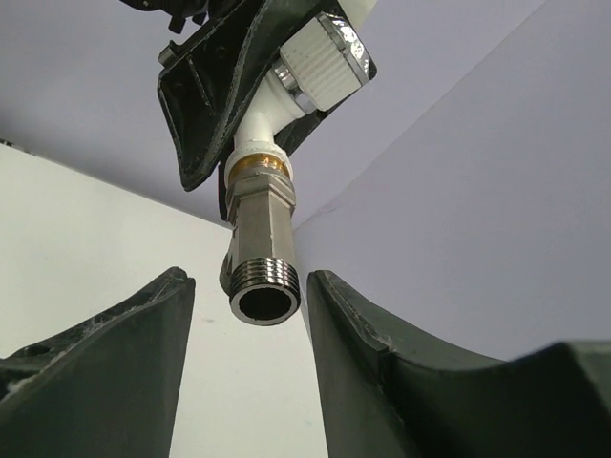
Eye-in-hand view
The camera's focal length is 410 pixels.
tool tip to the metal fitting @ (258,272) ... 3.4 centimeters
